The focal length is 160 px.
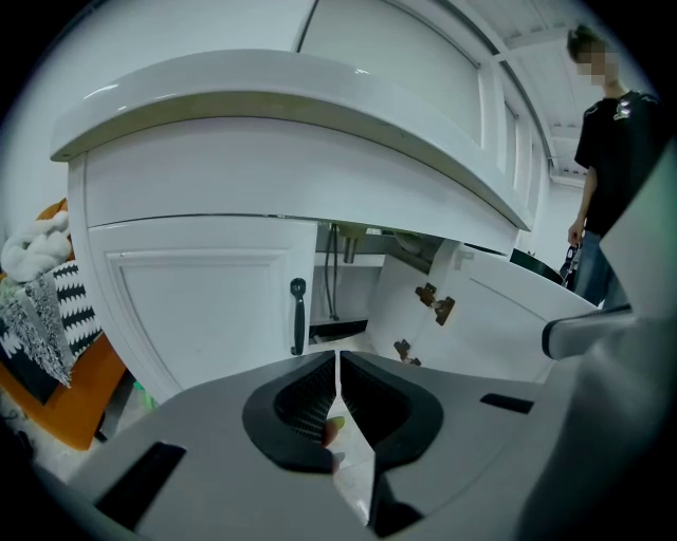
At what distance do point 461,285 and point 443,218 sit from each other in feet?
0.460

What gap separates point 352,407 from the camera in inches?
3.38

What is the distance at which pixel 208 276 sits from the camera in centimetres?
14.2

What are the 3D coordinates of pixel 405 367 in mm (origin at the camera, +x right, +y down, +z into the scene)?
(37, 53, 76)

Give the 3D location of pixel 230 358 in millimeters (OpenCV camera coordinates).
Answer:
(-156, 127, 189)

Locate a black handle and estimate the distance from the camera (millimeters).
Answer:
(298, 315), 175 millimeters

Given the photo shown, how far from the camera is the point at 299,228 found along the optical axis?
0.511 feet

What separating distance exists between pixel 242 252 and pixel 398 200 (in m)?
0.183

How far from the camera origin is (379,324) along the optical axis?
539 mm

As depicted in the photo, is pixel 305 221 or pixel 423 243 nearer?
pixel 305 221

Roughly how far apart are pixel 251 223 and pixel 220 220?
0.030 meters

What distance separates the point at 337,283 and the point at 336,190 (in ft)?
1.970

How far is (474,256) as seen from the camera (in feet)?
0.767

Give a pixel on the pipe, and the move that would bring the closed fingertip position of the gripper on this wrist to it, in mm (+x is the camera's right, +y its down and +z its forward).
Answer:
[335,271], offset (-14, -55, 532)

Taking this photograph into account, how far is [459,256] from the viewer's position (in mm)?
261

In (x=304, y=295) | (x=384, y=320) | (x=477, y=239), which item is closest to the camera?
(x=304, y=295)

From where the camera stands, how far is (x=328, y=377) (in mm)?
94

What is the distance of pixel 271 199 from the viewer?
0.135 m

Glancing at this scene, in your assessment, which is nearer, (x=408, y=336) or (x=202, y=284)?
(x=202, y=284)
